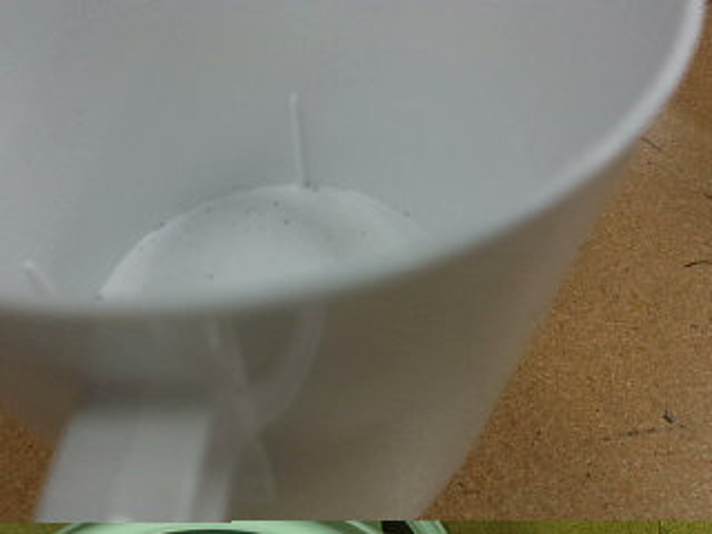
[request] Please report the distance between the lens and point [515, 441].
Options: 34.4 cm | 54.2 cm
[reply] 34.4 cm
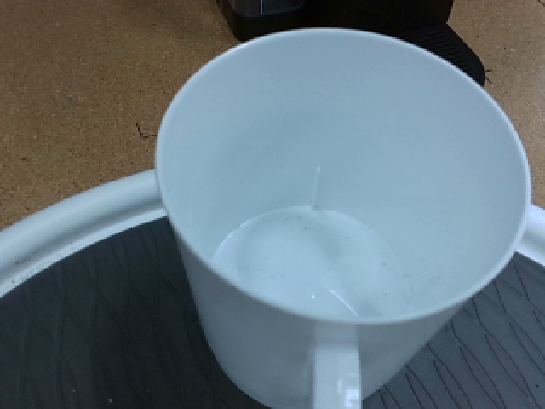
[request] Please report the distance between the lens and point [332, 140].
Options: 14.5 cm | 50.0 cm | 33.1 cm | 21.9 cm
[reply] 14.5 cm
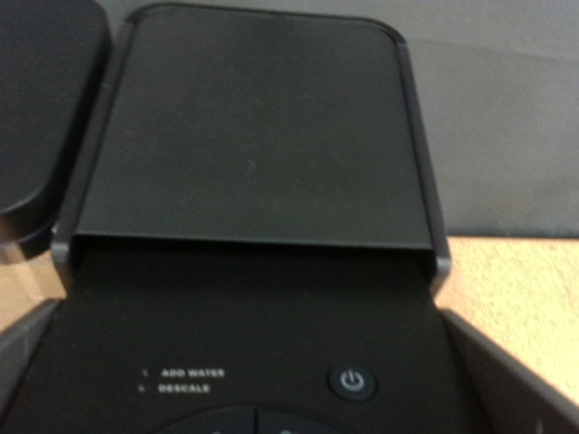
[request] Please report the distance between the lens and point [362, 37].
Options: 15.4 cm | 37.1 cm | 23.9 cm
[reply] 23.9 cm
